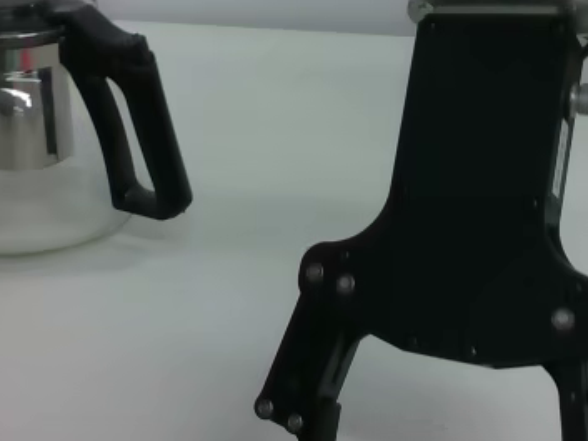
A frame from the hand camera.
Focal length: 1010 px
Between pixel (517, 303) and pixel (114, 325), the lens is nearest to pixel (517, 303).
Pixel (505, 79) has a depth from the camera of 273 mm.
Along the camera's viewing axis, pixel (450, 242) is 274 mm out.
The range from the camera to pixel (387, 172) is 595 mm.
